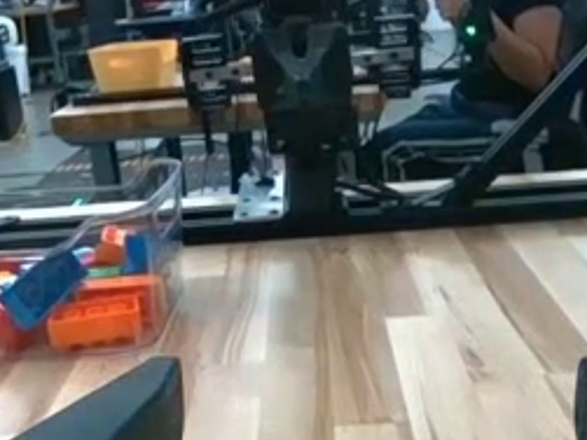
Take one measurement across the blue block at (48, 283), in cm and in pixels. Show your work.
Physical size ≈ 5.9 cm
Endpoints: (11, 316), (77, 259)
Size in pixels = √((77 - 11)² + (316 - 259)²) = 87 px
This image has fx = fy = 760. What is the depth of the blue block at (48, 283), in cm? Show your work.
Distance from the camera = focal length · physical size / size in pixels = 760 · 5.9 / 87 = 51.5 cm
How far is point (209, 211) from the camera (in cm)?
80.3
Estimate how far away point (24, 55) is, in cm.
471.2
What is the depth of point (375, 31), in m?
0.592
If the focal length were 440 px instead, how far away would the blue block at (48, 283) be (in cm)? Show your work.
Distance from the camera = focal length · physical size / size in pixels = 440 · 5.9 / 87 = 29.8 cm
